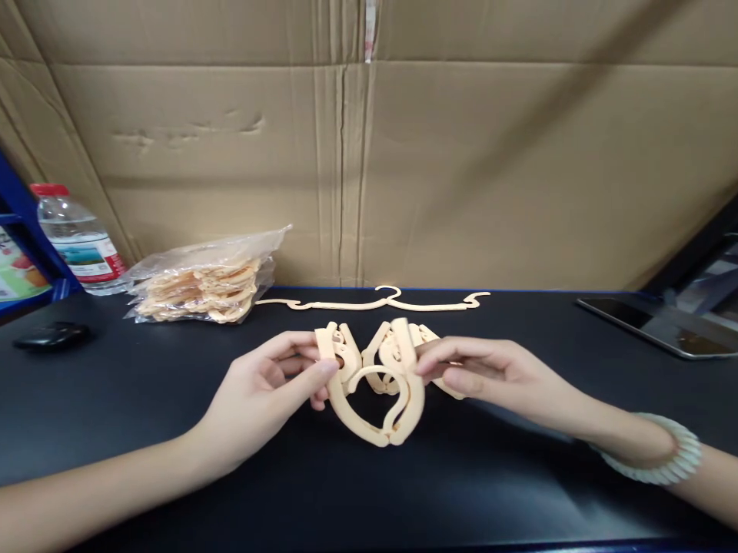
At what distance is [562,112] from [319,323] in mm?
521

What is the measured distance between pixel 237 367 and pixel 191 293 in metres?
0.247

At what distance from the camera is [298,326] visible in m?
0.376

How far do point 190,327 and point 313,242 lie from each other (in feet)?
0.869

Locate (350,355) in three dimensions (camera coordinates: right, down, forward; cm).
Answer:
(-1.7, 8.8, 20.4)

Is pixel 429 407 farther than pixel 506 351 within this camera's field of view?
Yes

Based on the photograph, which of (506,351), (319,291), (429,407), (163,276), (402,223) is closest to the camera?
(506,351)

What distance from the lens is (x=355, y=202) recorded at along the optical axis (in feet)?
1.297

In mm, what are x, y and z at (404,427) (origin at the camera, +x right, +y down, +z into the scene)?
(28, 160, 200)

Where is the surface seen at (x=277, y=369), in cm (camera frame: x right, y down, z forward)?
(-8.0, 10.7, 20.5)

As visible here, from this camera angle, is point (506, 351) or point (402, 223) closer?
point (506, 351)

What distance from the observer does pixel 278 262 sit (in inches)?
18.17

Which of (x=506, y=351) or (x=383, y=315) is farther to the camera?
(x=383, y=315)

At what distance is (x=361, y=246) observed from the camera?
43.8cm

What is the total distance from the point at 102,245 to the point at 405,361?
49.6 centimetres

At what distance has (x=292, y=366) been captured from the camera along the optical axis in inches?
8.28

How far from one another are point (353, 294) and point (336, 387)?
0.303 meters

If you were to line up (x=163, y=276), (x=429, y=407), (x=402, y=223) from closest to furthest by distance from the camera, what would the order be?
(x=429, y=407), (x=163, y=276), (x=402, y=223)

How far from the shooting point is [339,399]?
7.66 inches

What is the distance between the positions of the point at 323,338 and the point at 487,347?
12.9cm

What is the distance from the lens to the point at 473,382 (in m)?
0.176

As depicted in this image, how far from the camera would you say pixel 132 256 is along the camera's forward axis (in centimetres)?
41.4

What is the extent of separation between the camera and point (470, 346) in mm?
201
